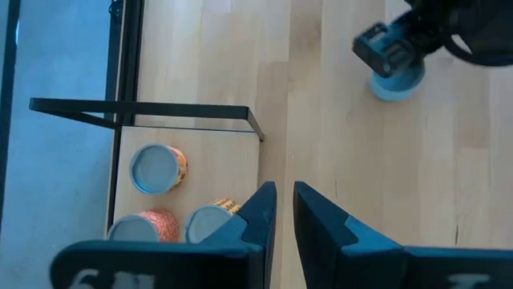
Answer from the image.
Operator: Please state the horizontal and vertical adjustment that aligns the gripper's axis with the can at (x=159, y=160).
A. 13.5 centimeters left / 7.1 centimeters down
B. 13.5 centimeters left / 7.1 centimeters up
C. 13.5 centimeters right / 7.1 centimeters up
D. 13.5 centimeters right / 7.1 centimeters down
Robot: A. 13.5 centimeters left / 7.1 centimeters down
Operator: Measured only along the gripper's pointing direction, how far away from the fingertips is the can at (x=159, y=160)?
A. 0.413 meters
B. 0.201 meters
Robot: B. 0.201 meters
